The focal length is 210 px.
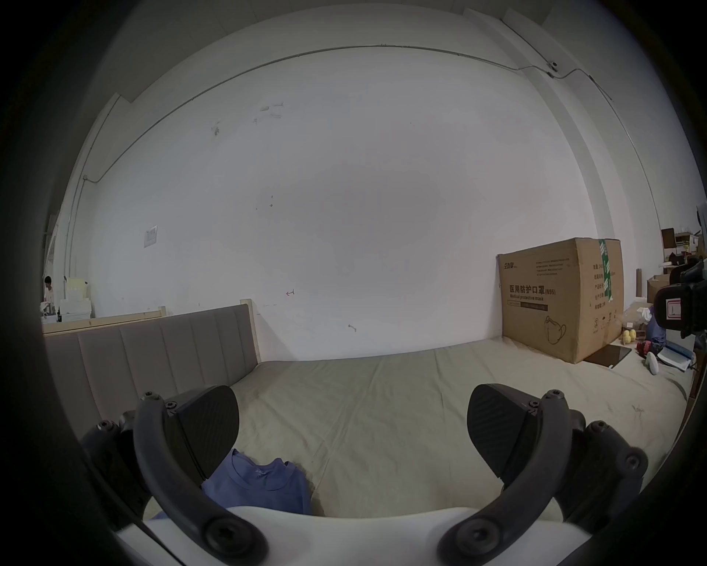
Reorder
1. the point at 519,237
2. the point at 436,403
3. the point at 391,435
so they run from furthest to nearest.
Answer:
the point at 519,237 → the point at 436,403 → the point at 391,435

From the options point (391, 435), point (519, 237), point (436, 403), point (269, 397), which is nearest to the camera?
point (391, 435)

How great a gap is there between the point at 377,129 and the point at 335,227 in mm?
732

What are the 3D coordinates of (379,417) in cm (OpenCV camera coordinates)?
(7.4, 38.4, 52.0)

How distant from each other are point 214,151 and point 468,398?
2.092 metres

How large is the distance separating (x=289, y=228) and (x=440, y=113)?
133.0 centimetres

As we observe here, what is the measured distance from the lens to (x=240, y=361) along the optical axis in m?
0.898

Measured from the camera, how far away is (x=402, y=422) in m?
0.479

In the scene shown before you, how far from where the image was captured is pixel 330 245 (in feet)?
3.666

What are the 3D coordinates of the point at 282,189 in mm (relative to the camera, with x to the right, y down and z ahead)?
(-428, -568, 1135)

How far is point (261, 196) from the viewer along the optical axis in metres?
1.142

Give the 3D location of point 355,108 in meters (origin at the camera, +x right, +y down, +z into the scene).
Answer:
(0.011, -1.209, 1.113)

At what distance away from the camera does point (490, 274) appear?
1067 mm

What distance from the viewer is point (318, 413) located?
1.859ft

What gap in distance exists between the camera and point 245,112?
116.0 cm

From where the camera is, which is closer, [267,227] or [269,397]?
[269,397]

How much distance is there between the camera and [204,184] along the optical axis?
3.833ft

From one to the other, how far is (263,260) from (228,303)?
360mm

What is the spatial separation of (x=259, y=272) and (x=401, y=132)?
1258mm

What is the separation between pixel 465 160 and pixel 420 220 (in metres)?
0.570

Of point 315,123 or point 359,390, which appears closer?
point 359,390

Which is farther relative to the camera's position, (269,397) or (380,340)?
(380,340)

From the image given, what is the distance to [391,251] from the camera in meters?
1.099
